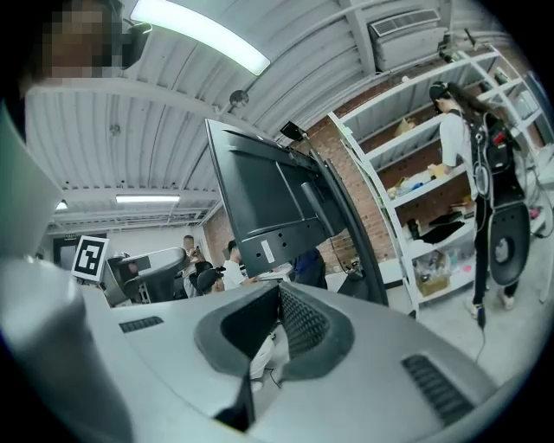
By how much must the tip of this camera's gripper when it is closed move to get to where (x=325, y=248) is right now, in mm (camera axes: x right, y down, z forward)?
(692, 370, 1667)

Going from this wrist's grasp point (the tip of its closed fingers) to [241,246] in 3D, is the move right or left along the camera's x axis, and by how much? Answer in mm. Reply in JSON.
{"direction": "left", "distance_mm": 85}

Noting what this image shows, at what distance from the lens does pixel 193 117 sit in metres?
1.266

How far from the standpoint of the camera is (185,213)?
11.348 ft

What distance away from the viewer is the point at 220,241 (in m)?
3.565

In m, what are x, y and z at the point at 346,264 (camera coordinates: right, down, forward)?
(0.934, 0.615, 1.603)

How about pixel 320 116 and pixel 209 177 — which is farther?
pixel 209 177

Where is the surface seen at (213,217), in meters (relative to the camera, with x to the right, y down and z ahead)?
(-1.948, -0.043, 3.732)

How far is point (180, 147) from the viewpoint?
159.9 cm

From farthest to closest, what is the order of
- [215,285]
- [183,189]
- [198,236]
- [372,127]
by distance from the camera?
[198,236] > [183,189] > [372,127] > [215,285]

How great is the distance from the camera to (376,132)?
1.182 metres

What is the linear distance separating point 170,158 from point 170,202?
1553 millimetres

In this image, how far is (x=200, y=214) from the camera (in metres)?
3.849

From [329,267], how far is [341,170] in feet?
4.479

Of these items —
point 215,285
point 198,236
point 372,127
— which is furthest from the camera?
point 198,236

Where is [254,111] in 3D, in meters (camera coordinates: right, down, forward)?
(-0.340, -1.553, 1.555)

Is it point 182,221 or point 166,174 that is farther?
point 182,221

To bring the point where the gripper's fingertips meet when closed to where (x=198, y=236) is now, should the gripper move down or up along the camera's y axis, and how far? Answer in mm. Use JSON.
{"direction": "down", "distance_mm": 558}

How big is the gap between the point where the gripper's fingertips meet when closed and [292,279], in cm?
147.8

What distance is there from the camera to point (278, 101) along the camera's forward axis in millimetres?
1513

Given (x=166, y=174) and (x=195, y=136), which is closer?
(x=195, y=136)

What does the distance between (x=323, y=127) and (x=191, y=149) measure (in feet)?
6.785

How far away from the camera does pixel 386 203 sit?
80.5 cm

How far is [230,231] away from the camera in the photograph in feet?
10.461

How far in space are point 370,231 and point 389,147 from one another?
1007 mm

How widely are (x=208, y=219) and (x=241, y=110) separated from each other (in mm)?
3299

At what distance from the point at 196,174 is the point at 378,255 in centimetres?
338.5
